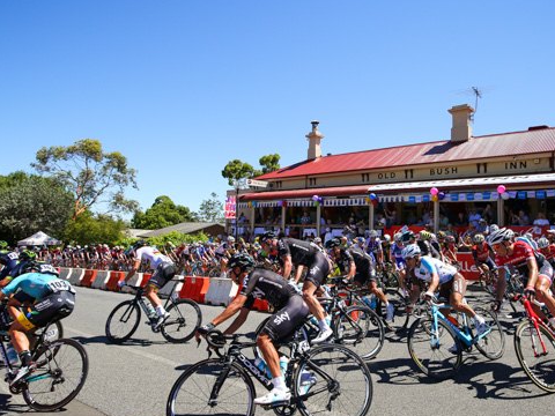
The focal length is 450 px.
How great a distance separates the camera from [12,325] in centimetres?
551

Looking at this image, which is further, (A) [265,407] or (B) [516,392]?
(B) [516,392]

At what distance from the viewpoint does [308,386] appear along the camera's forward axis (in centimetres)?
428

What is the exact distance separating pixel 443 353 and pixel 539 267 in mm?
1932

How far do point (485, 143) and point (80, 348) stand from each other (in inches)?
1050

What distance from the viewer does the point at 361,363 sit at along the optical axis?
4.23m

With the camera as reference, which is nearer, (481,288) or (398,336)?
(398,336)

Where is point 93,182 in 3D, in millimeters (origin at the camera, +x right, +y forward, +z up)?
(-22823, 59590, 3263)

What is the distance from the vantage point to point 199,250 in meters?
20.8

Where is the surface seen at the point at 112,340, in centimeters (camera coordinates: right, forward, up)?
(-288, 841, -234)

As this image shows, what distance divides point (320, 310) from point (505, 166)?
21.2m

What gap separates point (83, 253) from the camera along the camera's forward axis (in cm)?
3003

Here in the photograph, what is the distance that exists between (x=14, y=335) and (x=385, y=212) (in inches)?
792

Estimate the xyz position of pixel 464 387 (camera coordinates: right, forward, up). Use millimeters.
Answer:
(2232, 5228, -2149)

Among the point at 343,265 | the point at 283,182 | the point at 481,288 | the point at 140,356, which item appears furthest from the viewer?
the point at 283,182

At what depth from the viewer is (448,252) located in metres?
14.1

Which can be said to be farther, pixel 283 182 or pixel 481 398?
pixel 283 182

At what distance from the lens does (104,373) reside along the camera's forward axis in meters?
6.43

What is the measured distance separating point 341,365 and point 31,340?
3709 millimetres

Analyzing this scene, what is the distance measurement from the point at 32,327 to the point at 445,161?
2469cm

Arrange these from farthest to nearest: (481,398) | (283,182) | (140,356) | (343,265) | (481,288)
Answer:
(283,182) > (481,288) > (343,265) > (140,356) > (481,398)

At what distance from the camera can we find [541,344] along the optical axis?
5.21m

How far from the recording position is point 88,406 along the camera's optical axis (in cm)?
527
